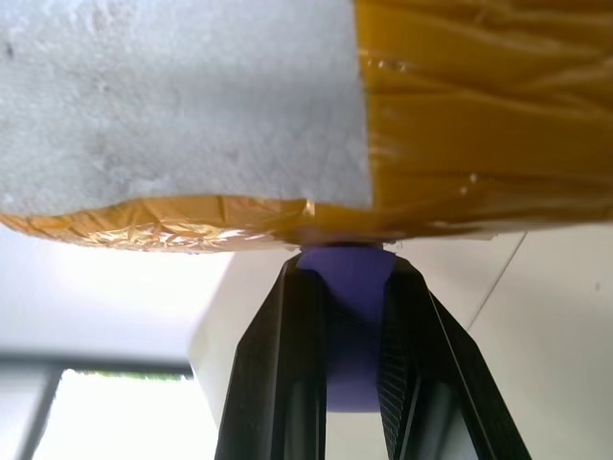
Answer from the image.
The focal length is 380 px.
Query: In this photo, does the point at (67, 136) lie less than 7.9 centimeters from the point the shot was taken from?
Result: yes
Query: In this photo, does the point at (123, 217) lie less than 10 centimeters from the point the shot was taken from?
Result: yes
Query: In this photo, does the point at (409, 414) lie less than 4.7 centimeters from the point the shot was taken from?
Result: no
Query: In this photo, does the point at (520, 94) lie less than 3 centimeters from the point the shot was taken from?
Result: no
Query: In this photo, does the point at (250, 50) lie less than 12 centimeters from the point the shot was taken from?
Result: yes
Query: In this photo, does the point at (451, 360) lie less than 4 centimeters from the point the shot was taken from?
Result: no
